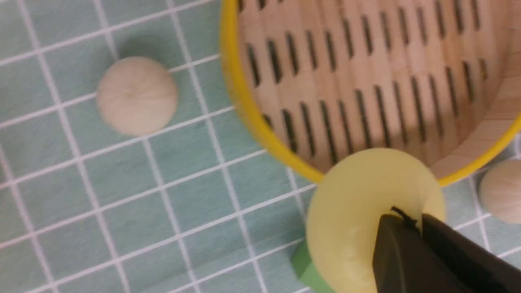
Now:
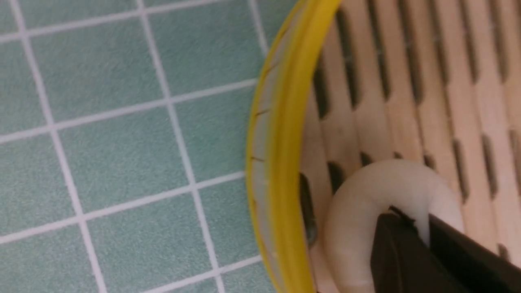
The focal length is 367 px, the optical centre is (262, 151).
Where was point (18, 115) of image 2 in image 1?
[91, 23]
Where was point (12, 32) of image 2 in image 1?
out of view
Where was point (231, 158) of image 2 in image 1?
[217, 44]
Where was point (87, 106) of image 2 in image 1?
[129, 15]
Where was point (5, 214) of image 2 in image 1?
[89, 82]
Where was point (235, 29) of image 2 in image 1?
out of view
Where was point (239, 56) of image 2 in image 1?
out of view
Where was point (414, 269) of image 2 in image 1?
on the gripper
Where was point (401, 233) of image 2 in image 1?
on the gripper
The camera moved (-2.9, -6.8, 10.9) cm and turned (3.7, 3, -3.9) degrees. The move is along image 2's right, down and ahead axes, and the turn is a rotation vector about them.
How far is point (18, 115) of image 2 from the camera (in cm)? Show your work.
Match in image 1: (91, 23)
Lens distortion: small
Corrected for the turn = (91, 23) rotated by (-3.7, -3, 3.9) degrees = (79, 34)
Shift in y = 34 - 115 = -81 px
Pixels from centre = 34 - 151 = -117 px
Depth = (focal length · move down - pixels from centre · move ahead) / shift = (367 · (-6.8) - (-117) · 10.9) / (-81) = (-2495.6 - (-1275.3)) / (-81) = -1220.3 / (-81) = 15.1 cm
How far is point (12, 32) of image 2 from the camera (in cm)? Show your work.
Match in image 1: out of view, so can't triangulate
Estimated depth ≈ 15.1 cm
